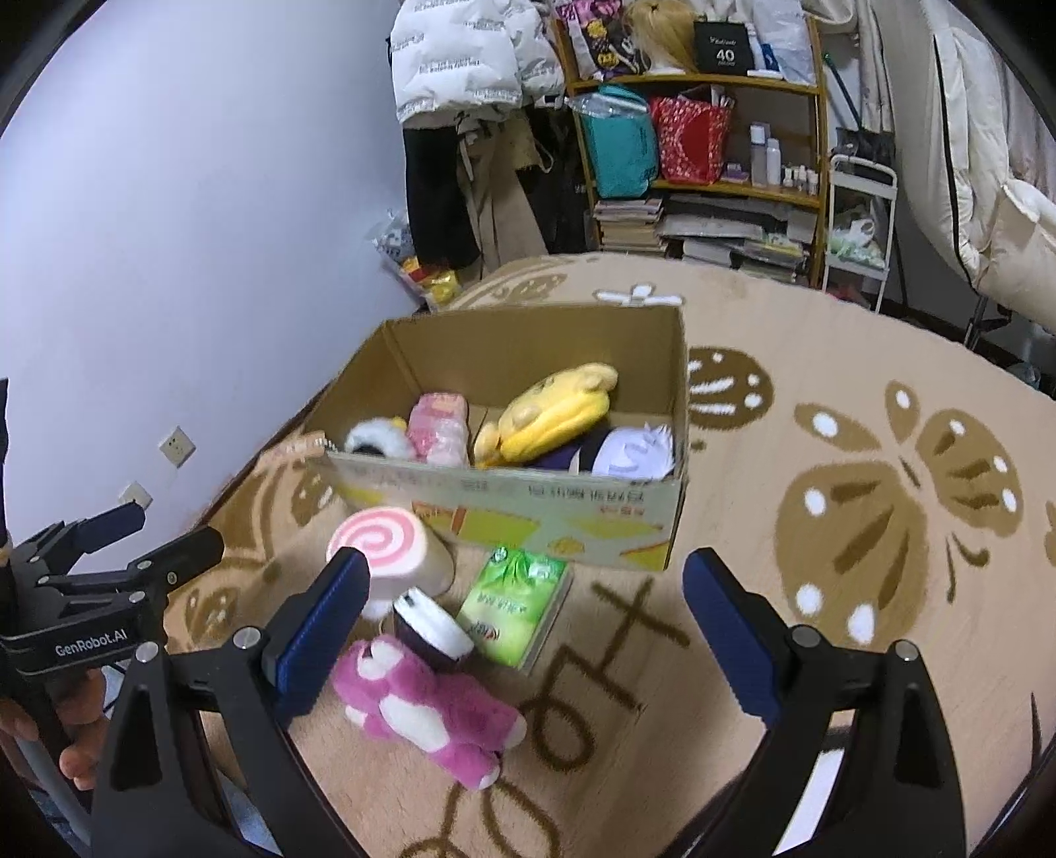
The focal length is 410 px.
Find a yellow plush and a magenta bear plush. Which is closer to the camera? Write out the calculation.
Yellow plush: pixel (566, 403), depth: about 27.2 cm
Magenta bear plush: pixel (394, 695), depth: about 18.3 cm
Depths: 18.3 < 27.2
Closer to the camera: magenta bear plush
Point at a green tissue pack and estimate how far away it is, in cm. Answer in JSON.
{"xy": [511, 606], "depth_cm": 22.6}
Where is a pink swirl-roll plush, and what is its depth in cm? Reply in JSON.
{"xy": [404, 555], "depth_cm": 23.8}
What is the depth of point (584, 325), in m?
0.285
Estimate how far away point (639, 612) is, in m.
0.235
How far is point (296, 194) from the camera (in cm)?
87.7
